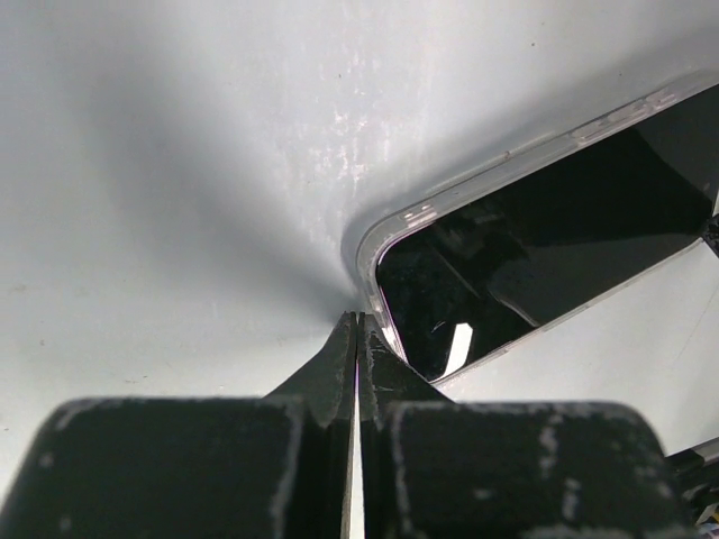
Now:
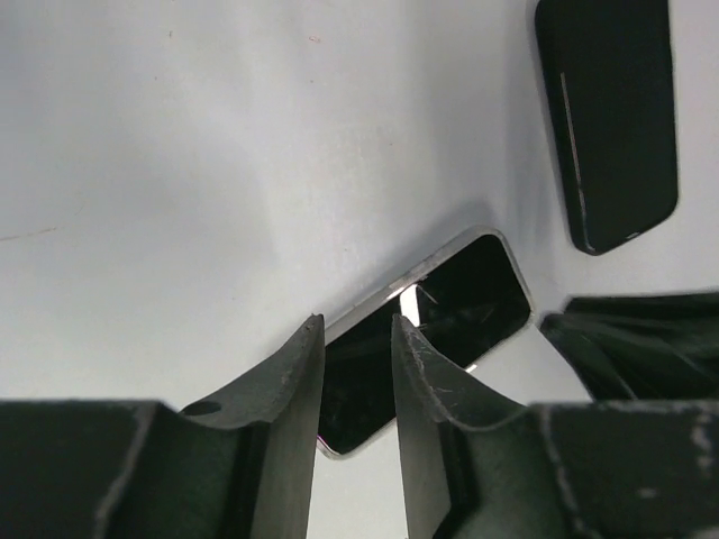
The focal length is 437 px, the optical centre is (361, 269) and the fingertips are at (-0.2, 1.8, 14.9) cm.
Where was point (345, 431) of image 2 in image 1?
[441, 350]
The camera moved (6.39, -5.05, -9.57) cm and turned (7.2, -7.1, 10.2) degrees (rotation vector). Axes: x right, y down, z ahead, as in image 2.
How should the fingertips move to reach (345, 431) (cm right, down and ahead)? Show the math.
Same point in image 1: (441, 350)
Lens distortion: small
Corrected for the turn = (441, 350) rotated by (-7.2, 7.1, -10.2) degrees = (521, 390)
Disparity in x = 521 - 345 = 176 px
Pixels from centre = 521 - 361 = 160 px
Depth = (focal length * move right - pixels from centre * move ahead) / disparity = (437 * 6.39 - 160 * (-9.57)) / 176 = (2792.43 - (-1531.2)) / 176 = 4323.63 / 176 = 24.6 cm
Right of the camera = (x - centre x) * depth / focal length = (345 - 361) * 24.6 / 437 = -0.9 cm
Down from the camera = (y - centre y) * depth / focal length = (431 - 269) * 24.6 / 437 = 9.1 cm
From the fingertips = (right, down, depth) - fingertips = (-0.9, 9.1, 24.6) - (-0.2, 1.8, 14.9) = (-0.7, 7.3, 9.7) cm
Between the fingers? no
